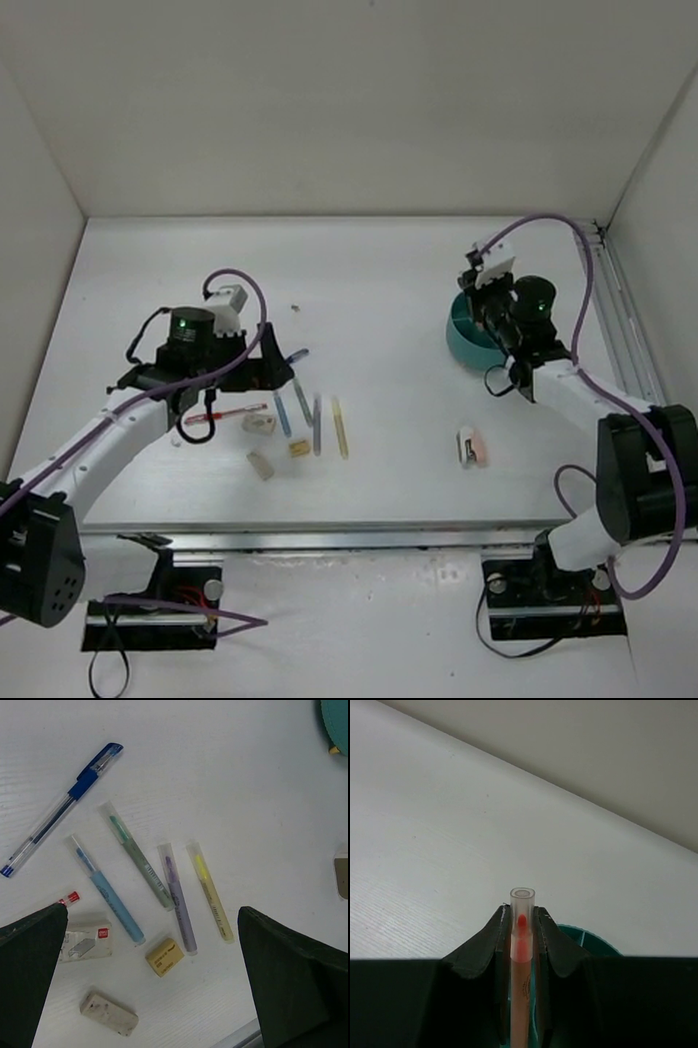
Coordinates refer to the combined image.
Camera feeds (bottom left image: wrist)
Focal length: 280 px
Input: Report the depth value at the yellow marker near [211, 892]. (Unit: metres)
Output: about 0.301 metres
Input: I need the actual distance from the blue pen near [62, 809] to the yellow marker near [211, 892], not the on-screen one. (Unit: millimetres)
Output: about 167 millimetres
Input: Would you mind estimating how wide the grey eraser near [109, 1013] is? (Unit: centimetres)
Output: about 2.1 centimetres
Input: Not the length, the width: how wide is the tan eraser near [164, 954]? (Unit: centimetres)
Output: about 3.3 centimetres
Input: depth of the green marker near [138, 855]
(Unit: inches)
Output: about 10.3 inches
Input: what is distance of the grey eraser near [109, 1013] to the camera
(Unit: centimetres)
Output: about 25.5 centimetres
